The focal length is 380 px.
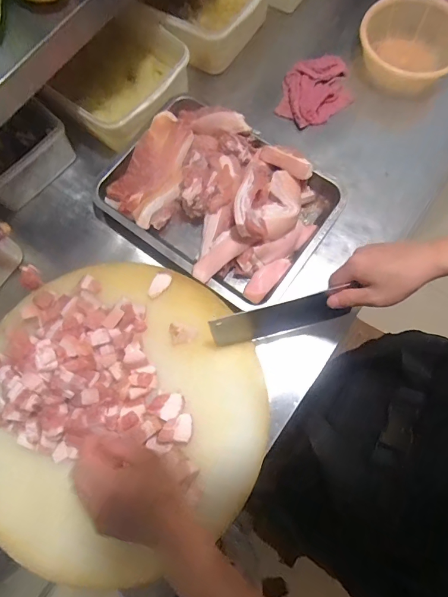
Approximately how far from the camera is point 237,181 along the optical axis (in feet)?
1.919

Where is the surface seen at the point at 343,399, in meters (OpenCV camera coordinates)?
(0.144, 0.122, 0.458)

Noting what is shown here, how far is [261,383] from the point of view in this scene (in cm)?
52.6

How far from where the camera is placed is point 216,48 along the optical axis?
645mm

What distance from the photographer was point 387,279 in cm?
42.6

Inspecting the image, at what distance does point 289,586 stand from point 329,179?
1168 millimetres

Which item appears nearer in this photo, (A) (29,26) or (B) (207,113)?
(A) (29,26)

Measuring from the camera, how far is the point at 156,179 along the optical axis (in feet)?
1.990

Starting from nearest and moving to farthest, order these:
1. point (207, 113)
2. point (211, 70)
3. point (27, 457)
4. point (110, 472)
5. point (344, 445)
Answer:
1. point (110, 472)
2. point (344, 445)
3. point (27, 457)
4. point (207, 113)
5. point (211, 70)

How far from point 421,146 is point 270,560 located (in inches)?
51.57

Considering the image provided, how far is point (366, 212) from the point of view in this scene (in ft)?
2.065

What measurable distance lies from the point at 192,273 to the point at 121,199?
0.578 feet

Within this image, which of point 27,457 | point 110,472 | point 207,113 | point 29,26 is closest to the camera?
point 110,472

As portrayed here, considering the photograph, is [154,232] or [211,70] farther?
[211,70]

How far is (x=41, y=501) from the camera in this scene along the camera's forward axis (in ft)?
1.693

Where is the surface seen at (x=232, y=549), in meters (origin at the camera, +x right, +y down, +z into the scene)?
(0.026, 0.762, 1.146)

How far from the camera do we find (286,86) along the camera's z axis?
0.672 metres

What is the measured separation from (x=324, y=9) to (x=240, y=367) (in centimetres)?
69.5

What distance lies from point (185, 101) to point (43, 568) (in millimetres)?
713

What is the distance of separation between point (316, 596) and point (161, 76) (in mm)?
1403

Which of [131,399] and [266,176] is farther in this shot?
[266,176]

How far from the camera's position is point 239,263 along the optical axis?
1.915 ft

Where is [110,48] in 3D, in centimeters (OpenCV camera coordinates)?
(-19.9, -43.7, 66.1)
